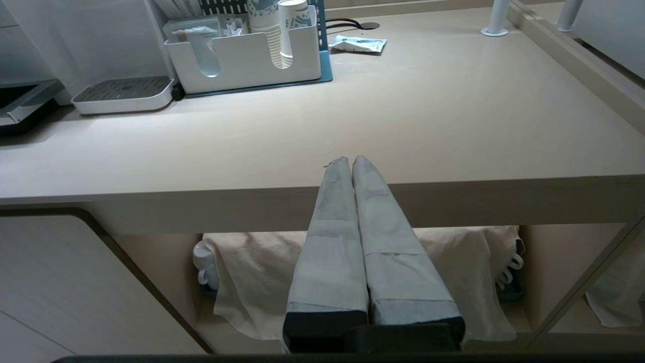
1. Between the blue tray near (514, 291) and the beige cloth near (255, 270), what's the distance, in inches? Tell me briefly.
I get 24.7 inches.
